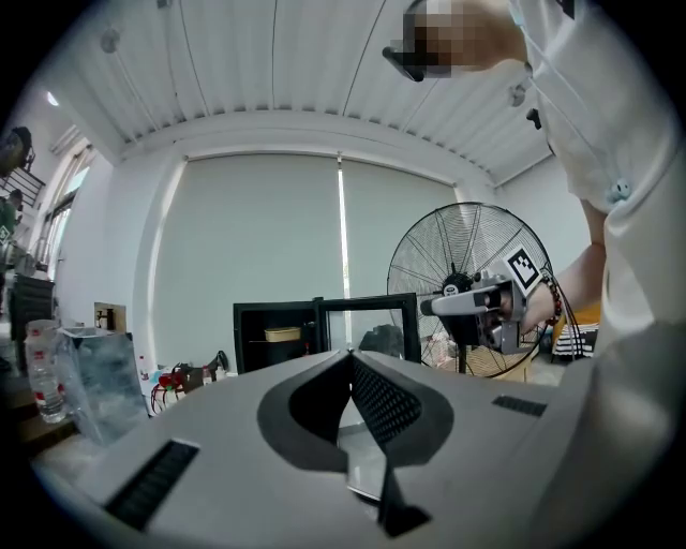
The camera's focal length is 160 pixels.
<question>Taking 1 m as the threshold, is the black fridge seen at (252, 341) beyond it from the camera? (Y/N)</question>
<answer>N</answer>
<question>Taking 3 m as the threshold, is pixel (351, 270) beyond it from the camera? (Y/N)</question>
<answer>N</answer>
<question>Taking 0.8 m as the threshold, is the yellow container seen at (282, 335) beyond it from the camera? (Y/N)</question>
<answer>N</answer>
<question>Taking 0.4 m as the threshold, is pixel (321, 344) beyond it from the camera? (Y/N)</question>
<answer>Y</answer>
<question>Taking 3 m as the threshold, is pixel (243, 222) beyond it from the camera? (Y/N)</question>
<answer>N</answer>
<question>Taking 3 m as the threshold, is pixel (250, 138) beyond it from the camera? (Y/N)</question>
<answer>N</answer>
